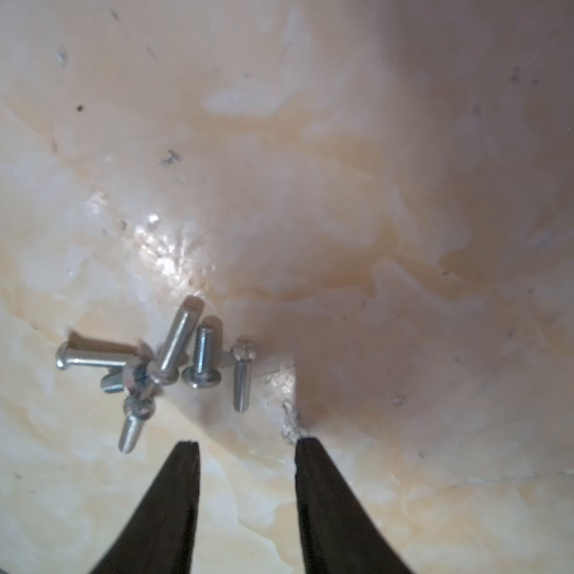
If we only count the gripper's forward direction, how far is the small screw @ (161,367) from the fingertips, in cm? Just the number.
1.7
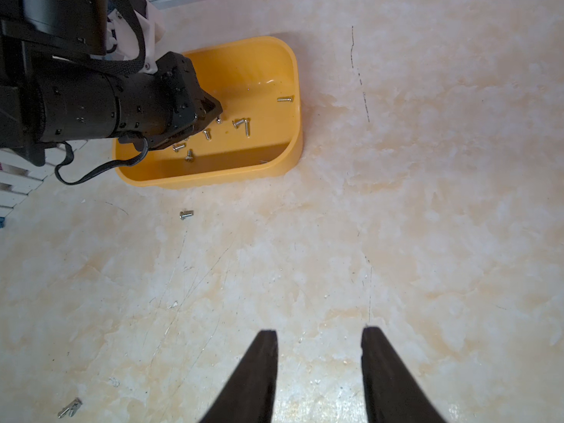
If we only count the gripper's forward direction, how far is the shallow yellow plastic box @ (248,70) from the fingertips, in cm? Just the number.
33.9
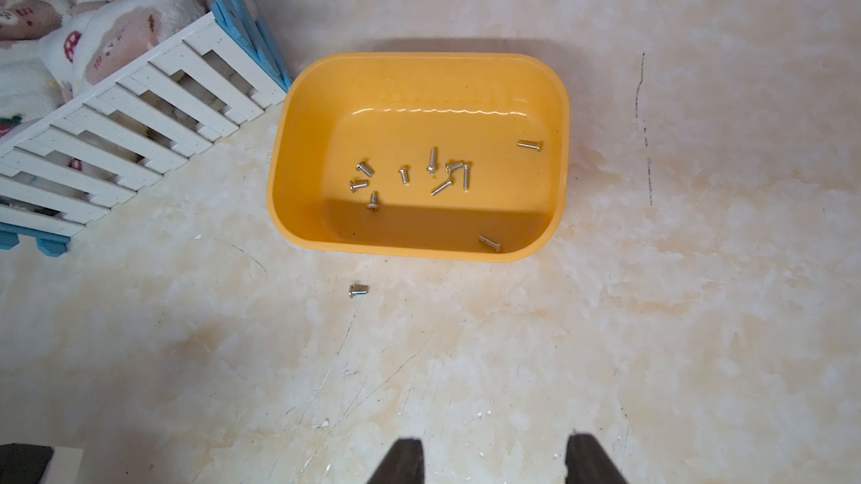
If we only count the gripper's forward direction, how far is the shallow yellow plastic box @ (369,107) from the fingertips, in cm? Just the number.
34.5
